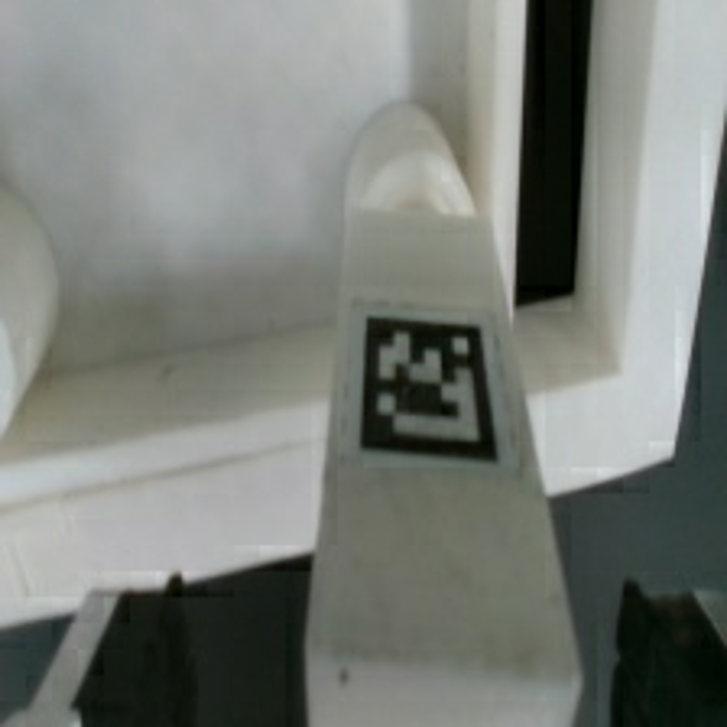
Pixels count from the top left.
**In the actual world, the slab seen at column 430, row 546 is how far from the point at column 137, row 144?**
about 11.0 cm

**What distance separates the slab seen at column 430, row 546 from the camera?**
about 6.6 cm

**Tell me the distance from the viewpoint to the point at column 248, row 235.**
about 14.7 cm

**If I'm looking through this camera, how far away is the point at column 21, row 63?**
about 13.0 cm

